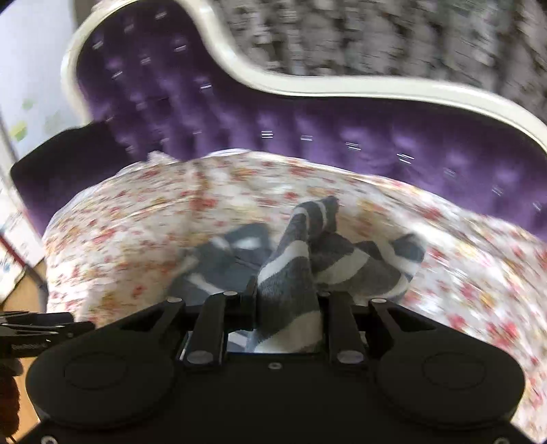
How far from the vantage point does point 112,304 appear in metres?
0.285

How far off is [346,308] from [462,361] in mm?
46

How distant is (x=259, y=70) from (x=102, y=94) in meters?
0.428

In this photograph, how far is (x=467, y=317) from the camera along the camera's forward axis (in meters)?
0.220

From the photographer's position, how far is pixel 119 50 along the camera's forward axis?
0.445 metres

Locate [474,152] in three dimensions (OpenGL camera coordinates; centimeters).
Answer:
(31.6, 11.6, -30.6)

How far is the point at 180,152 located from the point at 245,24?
1.174 ft

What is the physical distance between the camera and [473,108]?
0.944ft

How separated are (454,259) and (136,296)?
0.425 m

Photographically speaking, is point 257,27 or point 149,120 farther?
point 149,120

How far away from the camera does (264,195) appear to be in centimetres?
42.2

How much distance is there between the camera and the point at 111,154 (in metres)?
0.566

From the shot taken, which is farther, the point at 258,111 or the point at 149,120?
the point at 149,120

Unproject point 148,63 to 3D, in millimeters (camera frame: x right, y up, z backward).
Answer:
(-312, 394, -477)

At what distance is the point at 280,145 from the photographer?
1.685ft

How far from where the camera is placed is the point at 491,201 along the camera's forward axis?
0.321 metres

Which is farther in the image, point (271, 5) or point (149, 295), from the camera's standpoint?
point (271, 5)

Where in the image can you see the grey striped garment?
[291, 273]
